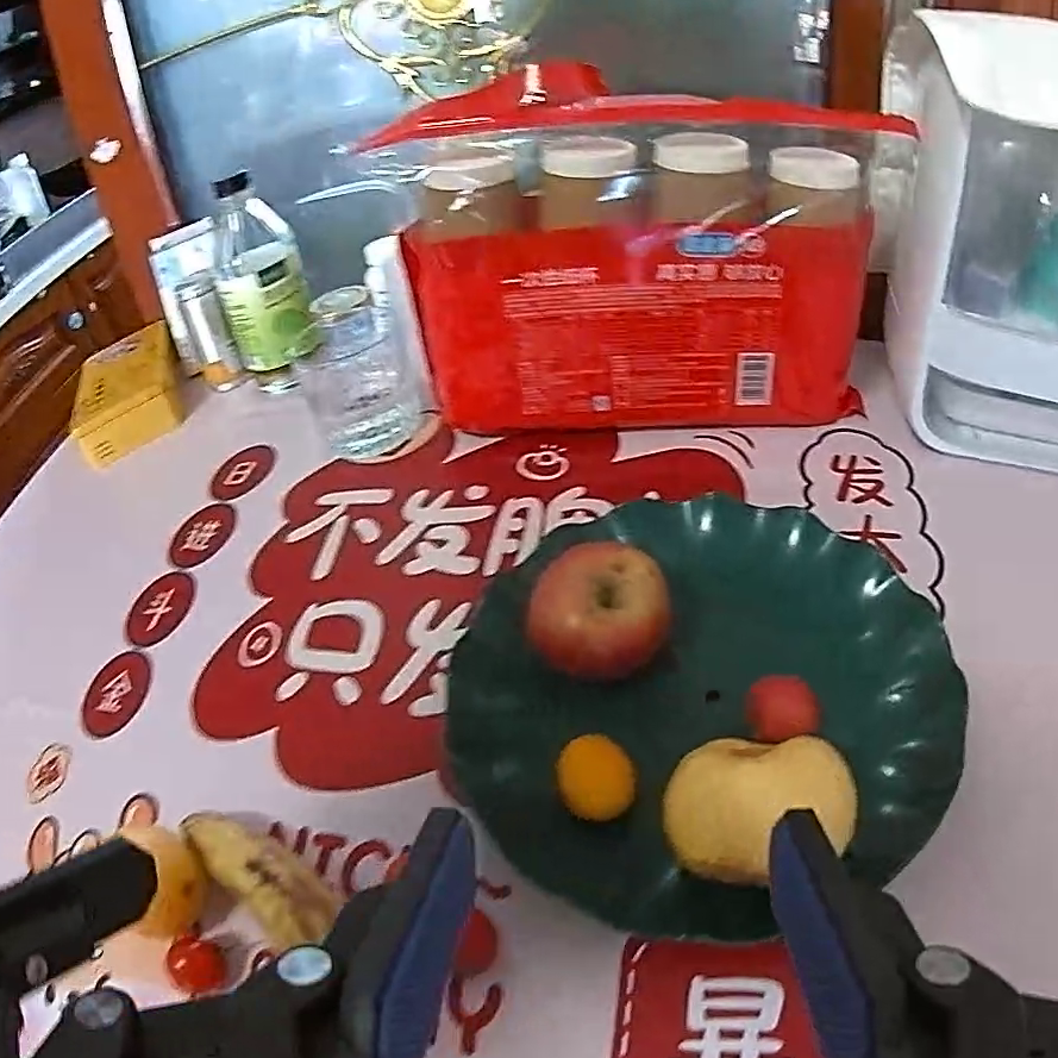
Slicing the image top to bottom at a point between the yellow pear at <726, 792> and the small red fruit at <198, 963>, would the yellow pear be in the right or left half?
right
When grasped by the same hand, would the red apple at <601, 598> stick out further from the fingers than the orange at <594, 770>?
yes
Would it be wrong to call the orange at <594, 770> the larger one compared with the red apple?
yes
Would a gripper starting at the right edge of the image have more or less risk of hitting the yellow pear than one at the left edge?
more
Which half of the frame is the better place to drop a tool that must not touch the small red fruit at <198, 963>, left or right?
right
